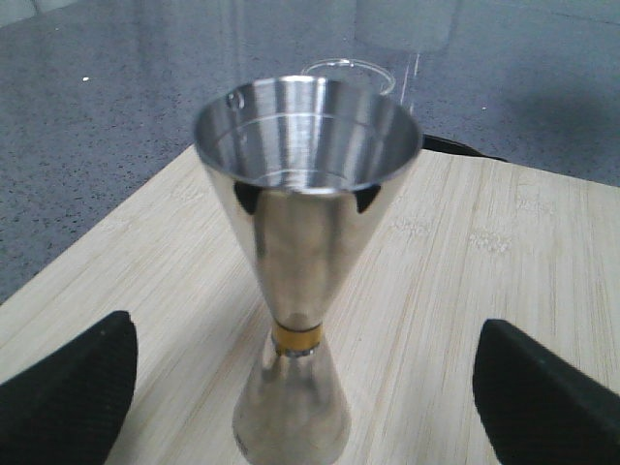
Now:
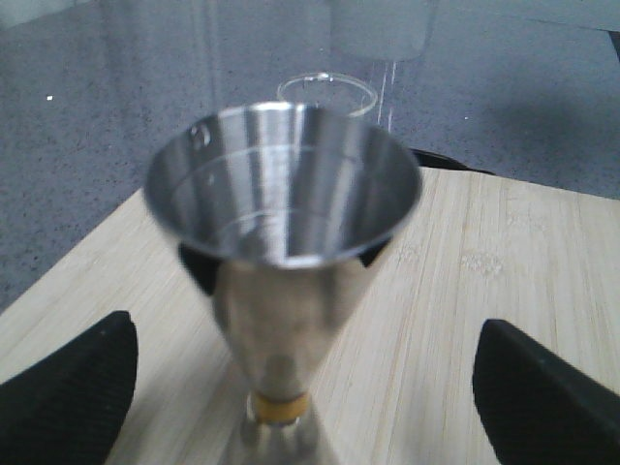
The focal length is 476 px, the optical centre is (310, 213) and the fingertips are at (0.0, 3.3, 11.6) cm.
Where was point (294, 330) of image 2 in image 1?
[312, 255]
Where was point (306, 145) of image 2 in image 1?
[326, 114]
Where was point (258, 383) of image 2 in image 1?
[281, 311]
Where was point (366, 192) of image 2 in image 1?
[373, 151]
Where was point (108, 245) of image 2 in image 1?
[142, 212]
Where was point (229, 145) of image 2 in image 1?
[260, 110]
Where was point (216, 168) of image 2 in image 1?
[249, 129]
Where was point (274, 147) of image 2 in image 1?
[298, 114]
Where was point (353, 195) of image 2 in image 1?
[362, 155]
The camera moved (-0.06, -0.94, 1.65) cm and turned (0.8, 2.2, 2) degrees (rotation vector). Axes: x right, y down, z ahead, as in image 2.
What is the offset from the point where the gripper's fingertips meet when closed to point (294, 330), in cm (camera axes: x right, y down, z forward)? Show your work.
Match in image 1: (312, 255)
Lens distortion: small
With the camera's turn undone = (312, 255) rotated by (-0.8, -2.2, -2) degrees = (295, 262)
Parallax in y = 262 - 330 = -68 px
Pixels from centre = 262 - 213 = 49 px
Depth = (focal length * move down - pixels from centre * move ahead) / parallax = (476 * (-0.94) - 49 * 1.65) / (-68) = (-447.44 - 80.85) / (-68) = -528.29 / (-68) = 7.8 cm
Right of the camera = (x - centre x) * depth / focal length = (294 - 310) * 7.8 / 476 = -0.3 cm
Down from the camera = (y - centre y) * depth / focal length = (330 - 213) * 7.8 / 476 = 1.9 cm
Offset = (right, down, depth) - fingertips = (-0.3, 1.9, 7.8) - (0.0, 3.3, 11.6) = (-0.3, -1.4, -3.8) cm
Would closing now pinch that exact spot? no
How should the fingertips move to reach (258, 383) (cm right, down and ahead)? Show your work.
Match in image 1: (281, 311)
Lens distortion: small
With the camera's turn undone = (281, 311) rotated by (-0.8, -2.2, -2) degrees = (266, 320)
Parallax in y = 320 - 383 = -63 px
Pixels from centre = 320 - 213 = 107 px
Depth = (focal length * move down - pixels from centre * move ahead) / parallax = (476 * (-0.94) - 107 * 1.65) / (-63) = (-447.44 - 176.55) / (-63) = -623.99 / (-63) = 9.9 cm
Right of the camera = (x - centre x) * depth / focal length = (258 - 310) * 9.9 / 476 = -1.1 cm
Down from the camera = (y - centre y) * depth / focal length = (383 - 213) * 9.9 / 476 = 3.5 cm
Offset = (right, down, depth) - fingertips = (-1.1, 3.5, 9.9) - (0.0, 3.3, 11.6) = (-1.1, 0.2, -1.7) cm
Would closing now pinch that exact spot? yes
